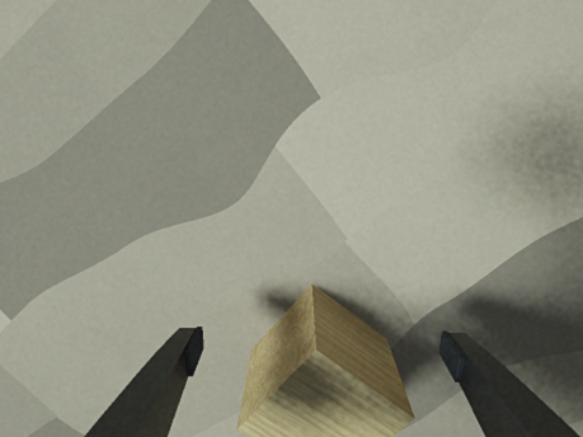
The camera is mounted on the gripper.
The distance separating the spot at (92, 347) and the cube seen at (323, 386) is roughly 13.8 cm.
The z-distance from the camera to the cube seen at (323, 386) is 15.0 cm.
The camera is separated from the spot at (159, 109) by 16.8 cm.
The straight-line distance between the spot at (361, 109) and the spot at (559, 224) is 11.2 cm.
